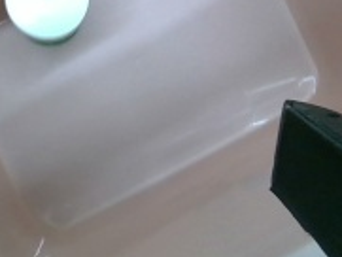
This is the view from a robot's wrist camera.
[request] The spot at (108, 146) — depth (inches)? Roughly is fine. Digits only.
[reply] 10
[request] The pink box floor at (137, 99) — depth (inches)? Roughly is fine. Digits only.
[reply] 10
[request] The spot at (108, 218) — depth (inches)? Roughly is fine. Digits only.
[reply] 10
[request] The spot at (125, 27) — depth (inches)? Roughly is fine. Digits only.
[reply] 10
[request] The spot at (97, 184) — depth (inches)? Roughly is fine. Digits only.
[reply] 10
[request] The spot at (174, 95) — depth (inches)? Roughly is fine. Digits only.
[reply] 10
